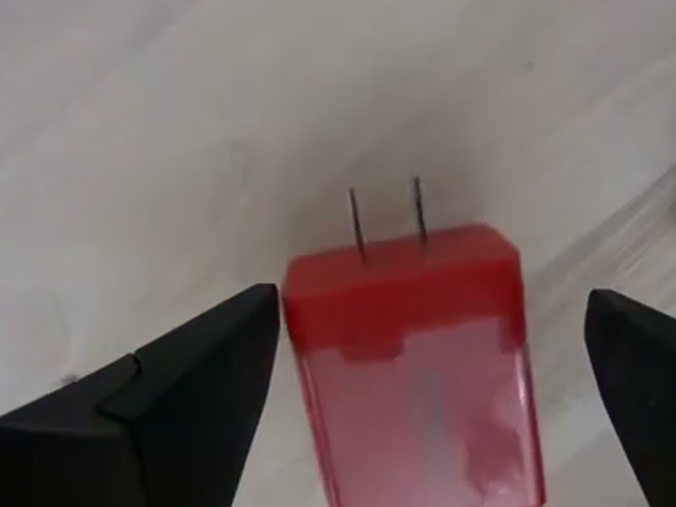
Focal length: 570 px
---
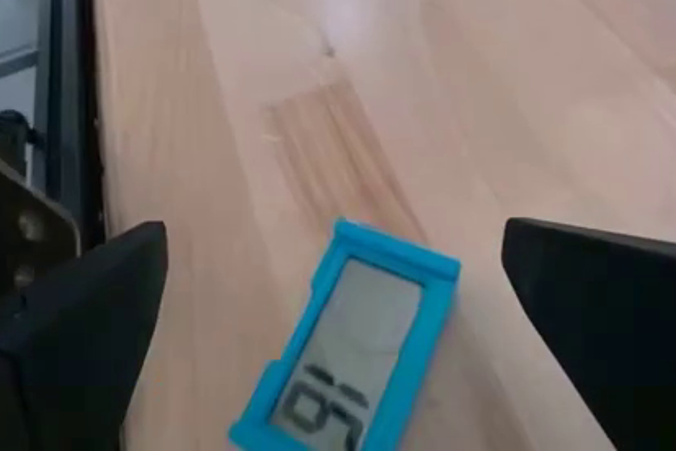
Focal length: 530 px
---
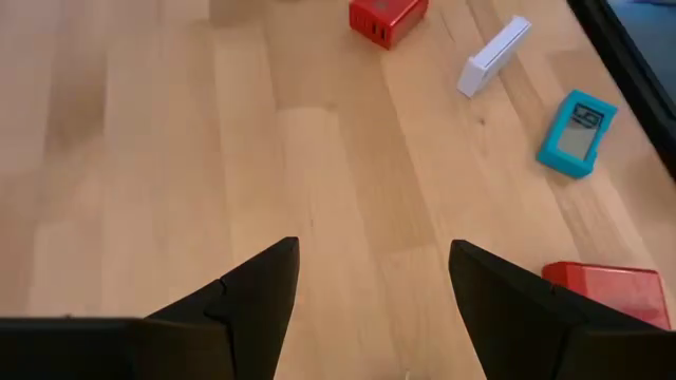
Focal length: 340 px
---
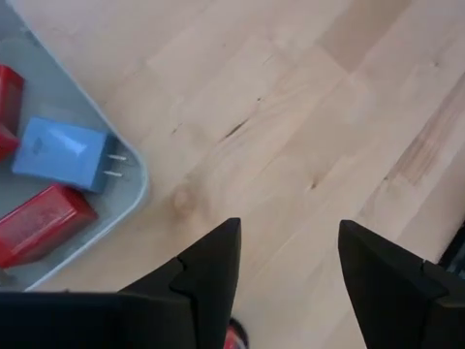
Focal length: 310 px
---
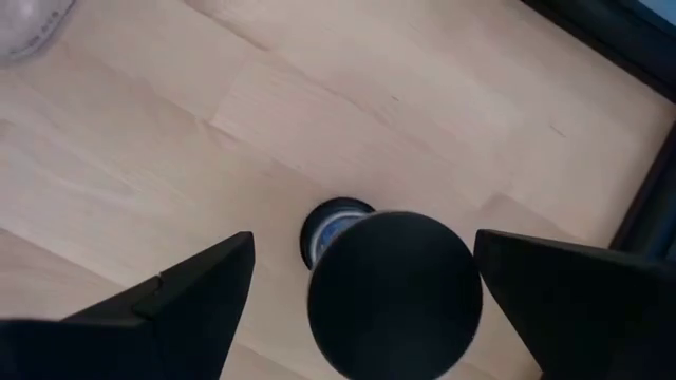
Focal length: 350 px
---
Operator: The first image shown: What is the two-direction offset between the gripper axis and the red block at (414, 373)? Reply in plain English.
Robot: In the plane perpendicular to the gripper's axis, the tool must move to align with the red block at (414, 373) by 0.1 inches left and 0.4 inches down.
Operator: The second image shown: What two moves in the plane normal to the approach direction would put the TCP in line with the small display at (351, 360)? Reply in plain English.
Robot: Lining up the fingers on the small display at (351, 360) means moving them 0.2 inches right and 1.4 inches down.
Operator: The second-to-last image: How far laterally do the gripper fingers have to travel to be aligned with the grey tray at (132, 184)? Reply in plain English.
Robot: The side offset from the fingertips to the grey tray at (132, 184) works out to 4.6 inches left.
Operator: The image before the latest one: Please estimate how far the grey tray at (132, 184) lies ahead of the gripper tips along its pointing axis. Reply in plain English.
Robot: In the gripper's forward direction, the gap from the tips to the grey tray at (132, 184) measures 5.7 inches.
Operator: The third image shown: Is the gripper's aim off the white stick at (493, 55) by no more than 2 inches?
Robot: No.
